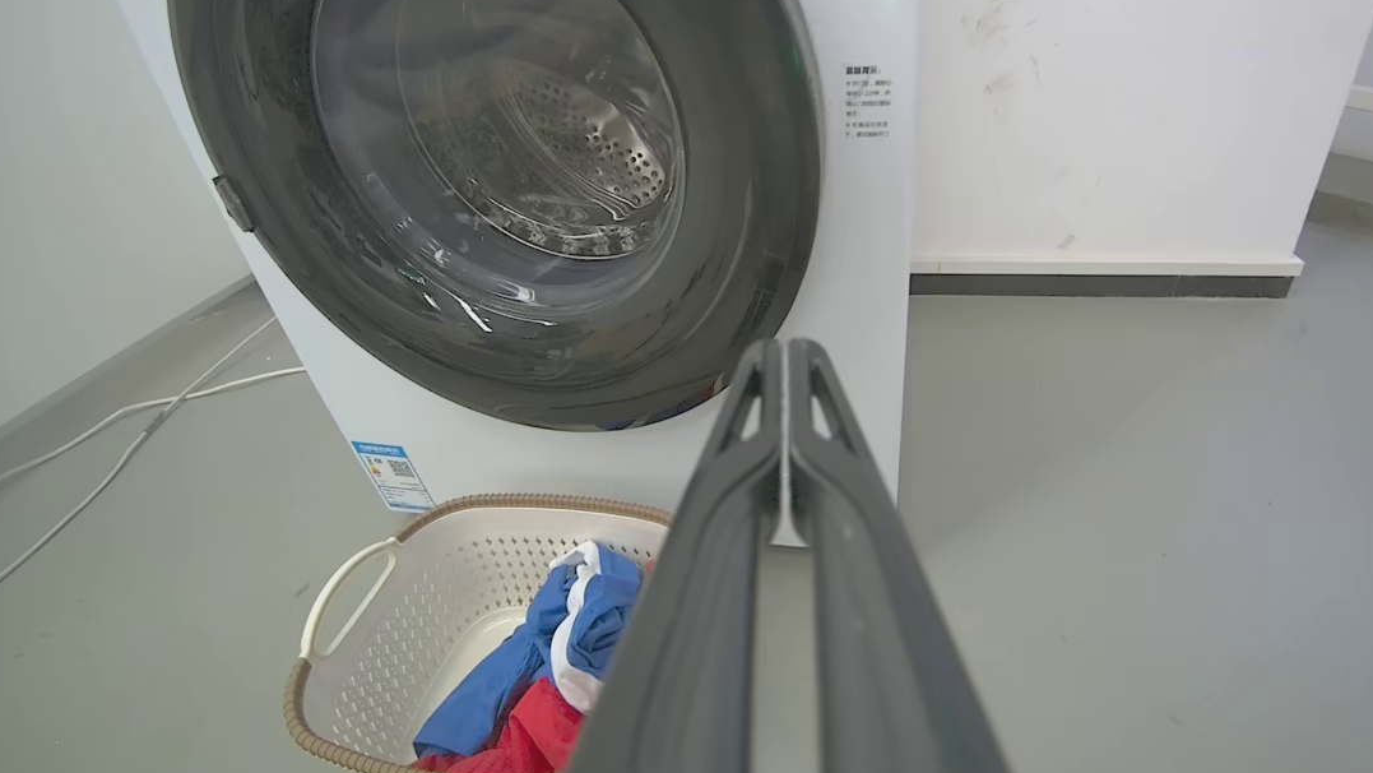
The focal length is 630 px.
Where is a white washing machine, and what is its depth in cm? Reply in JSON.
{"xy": [538, 82], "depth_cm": 48.7}
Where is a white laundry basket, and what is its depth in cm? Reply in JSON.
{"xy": [469, 556], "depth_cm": 62.9}
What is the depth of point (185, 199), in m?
1.16
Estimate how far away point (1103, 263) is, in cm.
107.3
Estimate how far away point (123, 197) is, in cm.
105.3
